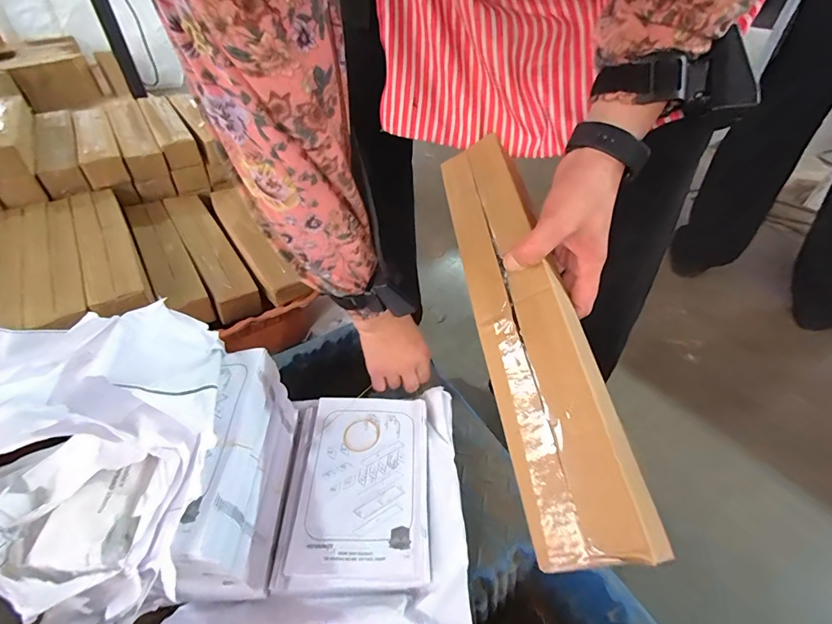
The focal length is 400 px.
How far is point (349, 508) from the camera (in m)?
0.474
